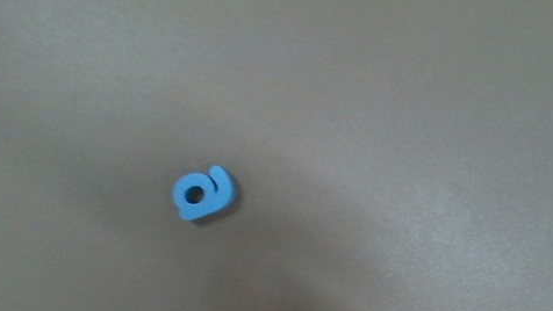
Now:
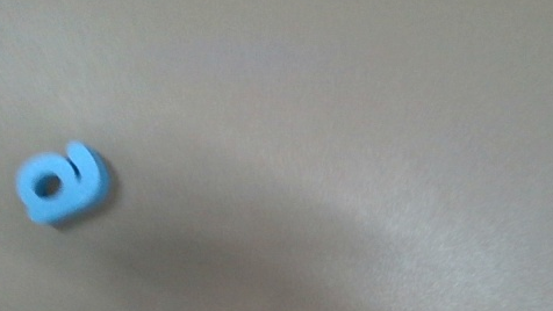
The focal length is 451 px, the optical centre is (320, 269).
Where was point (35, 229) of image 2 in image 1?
[181, 224]
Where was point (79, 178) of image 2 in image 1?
[217, 190]
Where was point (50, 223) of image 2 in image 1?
[192, 220]
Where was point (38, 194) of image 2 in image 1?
[187, 200]
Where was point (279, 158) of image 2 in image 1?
[358, 183]
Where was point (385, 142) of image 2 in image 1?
[435, 176]
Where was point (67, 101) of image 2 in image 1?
[210, 134]
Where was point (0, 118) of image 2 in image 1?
[162, 145]
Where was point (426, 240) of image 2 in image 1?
[460, 249]
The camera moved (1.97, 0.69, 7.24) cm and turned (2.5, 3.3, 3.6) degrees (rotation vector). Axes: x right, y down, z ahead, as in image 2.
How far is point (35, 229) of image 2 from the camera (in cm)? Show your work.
In image 1: (181, 224)
Lens distortion: small
With the camera's turn undone = (181, 224) rotated by (-2.5, -3.3, -3.6) degrees = (150, 253)
Disparity in x = 150 - 35 = 115 px
Pixels from centre = 150 - 320 = -170 px
Depth = (focal length · move right - pixels from centre · move ahead) / disparity = (451 · 1.97 - (-170) · 7.24) / 115 = (888.47 - (-1230.8)) / 115 = 2119.27 / 115 = 18.4 cm
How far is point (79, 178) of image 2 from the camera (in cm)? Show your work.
In image 1: (217, 190)
Lens distortion: small
With the camera's turn undone = (217, 190) rotated by (-2.5, -3.3, -3.6) degrees = (186, 217)
Disparity in x = 186 - 79 = 107 px
Pixels from centre = 186 - 320 = -134 px
Depth = (focal length · move right - pixels from centre · move ahead) / disparity = (451 · 1.97 - (-134) · 7.24) / 107 = (888.47 - (-970.16)) / 107 = 1858.63 / 107 = 17.4 cm
